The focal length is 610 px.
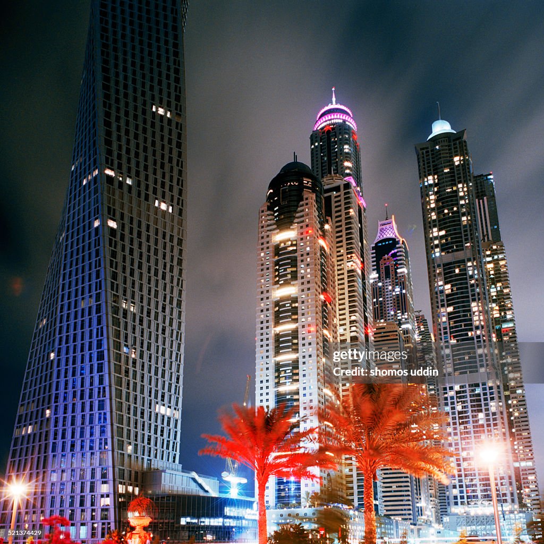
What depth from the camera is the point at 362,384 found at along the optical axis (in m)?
35.9

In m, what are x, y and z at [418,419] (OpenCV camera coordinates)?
(8.38, 8.47, 35.03)

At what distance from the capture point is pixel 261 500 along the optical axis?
40562mm

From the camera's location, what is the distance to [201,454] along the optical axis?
1614 inches

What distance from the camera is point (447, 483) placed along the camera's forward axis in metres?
37.1

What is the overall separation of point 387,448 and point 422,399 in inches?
140

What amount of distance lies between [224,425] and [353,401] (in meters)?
8.62

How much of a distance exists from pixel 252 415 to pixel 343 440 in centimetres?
571

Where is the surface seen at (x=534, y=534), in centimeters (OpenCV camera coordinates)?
(1521, 1524, 3550)

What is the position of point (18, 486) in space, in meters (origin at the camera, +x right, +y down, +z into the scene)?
(-16.92, 14.30, 40.81)

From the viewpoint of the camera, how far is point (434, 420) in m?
35.1

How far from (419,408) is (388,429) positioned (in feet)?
7.28

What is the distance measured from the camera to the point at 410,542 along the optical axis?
216 ft

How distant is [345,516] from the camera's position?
129ft

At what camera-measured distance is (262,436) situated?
3781 cm

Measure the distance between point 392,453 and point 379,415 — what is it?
113 inches

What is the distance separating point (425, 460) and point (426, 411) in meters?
3.35

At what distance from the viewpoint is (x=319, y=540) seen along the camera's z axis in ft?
112
